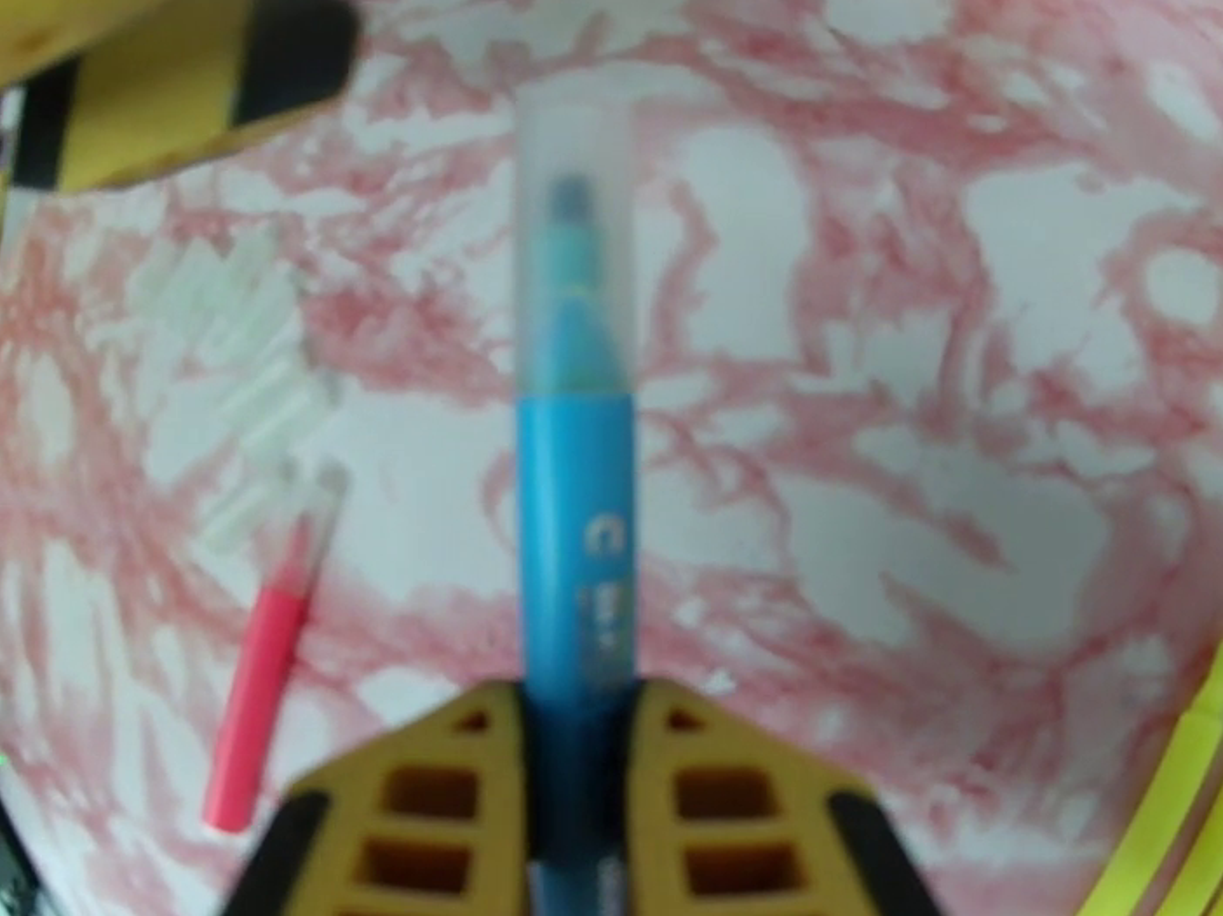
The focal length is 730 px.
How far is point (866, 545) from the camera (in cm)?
16.3
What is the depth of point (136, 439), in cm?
26.3
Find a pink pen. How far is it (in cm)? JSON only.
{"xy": [281, 608], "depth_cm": 20.1}
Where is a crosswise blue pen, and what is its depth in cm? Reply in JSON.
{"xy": [575, 432], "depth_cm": 8.1}
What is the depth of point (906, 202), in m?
0.188
